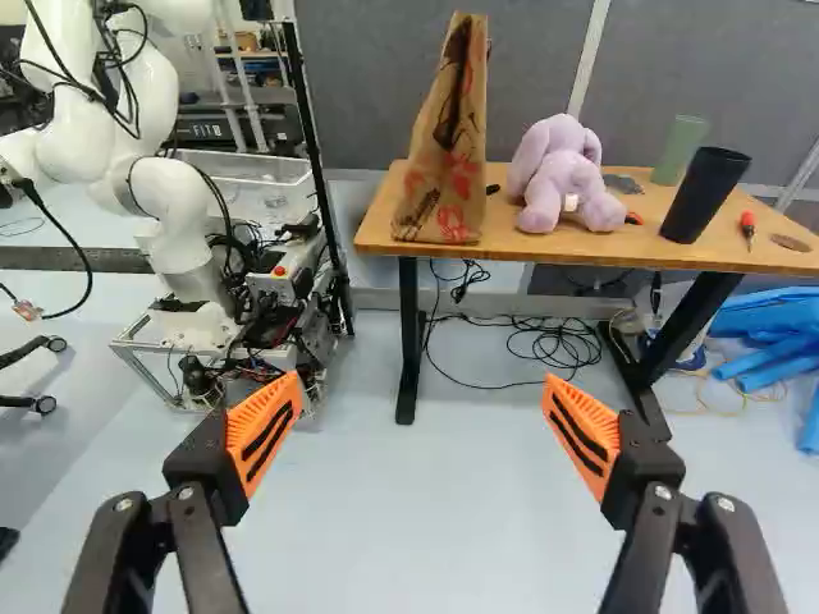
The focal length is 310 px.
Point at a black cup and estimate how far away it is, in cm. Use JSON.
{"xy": [714, 172], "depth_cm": 52.9}
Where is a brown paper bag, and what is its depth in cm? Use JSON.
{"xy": [442, 205], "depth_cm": 57.3}
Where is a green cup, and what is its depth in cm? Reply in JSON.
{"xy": [686, 133], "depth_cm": 78.5}
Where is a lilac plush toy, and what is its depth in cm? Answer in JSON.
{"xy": [556, 163], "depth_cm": 63.5}
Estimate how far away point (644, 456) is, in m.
0.12
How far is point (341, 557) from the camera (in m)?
0.79
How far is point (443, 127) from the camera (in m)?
0.48
